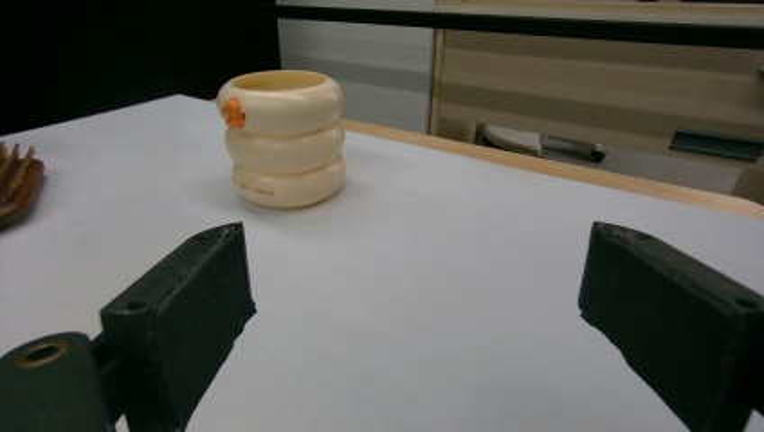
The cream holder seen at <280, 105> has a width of 9.5cm.
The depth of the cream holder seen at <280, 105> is 28.8cm.
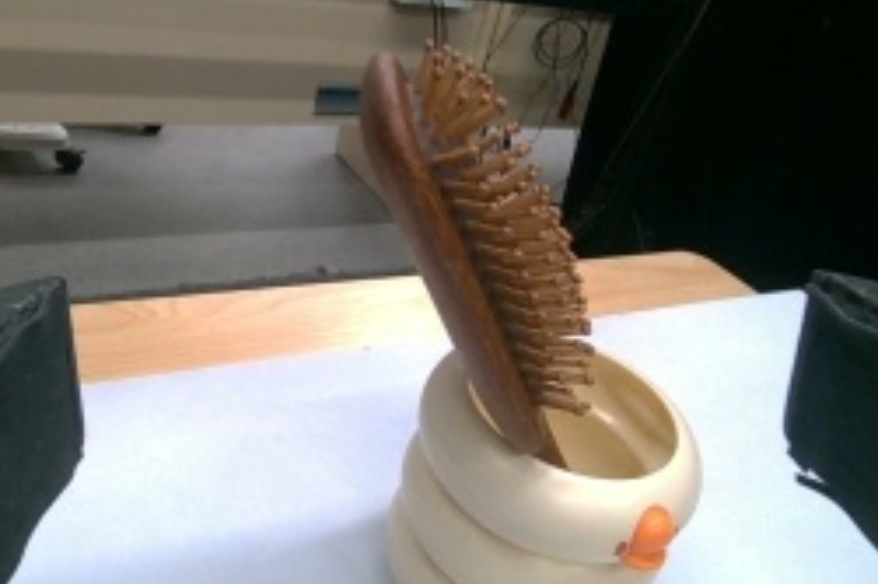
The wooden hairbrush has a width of 4.1cm.
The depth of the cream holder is 24.6cm.
